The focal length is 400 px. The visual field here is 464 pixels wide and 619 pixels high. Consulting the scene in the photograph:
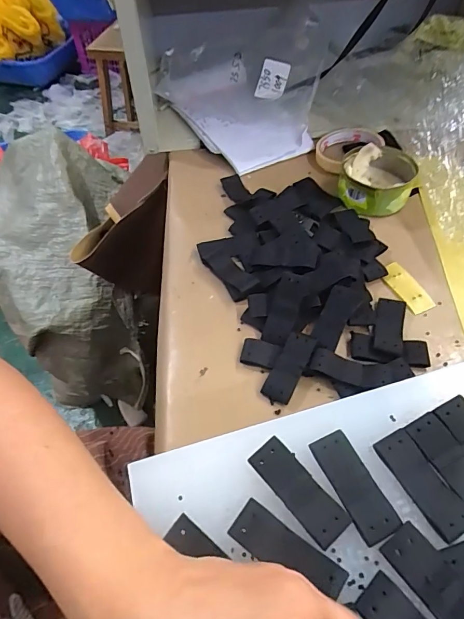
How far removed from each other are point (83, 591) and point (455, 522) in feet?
0.692

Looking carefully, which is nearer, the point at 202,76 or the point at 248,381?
the point at 248,381

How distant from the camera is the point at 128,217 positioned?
64.3cm

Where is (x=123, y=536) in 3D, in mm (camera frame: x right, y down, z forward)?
(-55, 115, 202)

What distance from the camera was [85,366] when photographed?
86.9cm

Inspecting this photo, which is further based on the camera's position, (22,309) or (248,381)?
(22,309)

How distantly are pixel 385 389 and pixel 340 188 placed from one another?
0.927ft

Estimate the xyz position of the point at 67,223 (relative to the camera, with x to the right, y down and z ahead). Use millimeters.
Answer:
(-361, -188, 878)

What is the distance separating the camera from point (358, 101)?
23.90 inches

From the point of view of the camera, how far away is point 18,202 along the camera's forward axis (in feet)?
3.081

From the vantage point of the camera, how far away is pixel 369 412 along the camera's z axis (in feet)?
0.949

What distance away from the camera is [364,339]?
36.4 cm

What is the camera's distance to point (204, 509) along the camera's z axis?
252mm

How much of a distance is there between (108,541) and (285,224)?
34.7 centimetres

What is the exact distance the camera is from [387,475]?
0.264 m

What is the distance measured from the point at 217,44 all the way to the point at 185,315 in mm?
557

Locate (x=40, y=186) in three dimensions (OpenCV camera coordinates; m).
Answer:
(-0.433, -0.278, 0.906)

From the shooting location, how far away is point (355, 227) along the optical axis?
0.456 meters

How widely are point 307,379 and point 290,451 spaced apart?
8.6 centimetres

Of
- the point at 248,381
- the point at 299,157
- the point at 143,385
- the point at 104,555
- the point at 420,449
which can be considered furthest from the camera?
the point at 143,385

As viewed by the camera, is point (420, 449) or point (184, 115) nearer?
point (420, 449)

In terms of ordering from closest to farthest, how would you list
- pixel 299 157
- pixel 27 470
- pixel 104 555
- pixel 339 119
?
pixel 104 555 < pixel 27 470 < pixel 299 157 < pixel 339 119

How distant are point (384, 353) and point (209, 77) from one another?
512mm
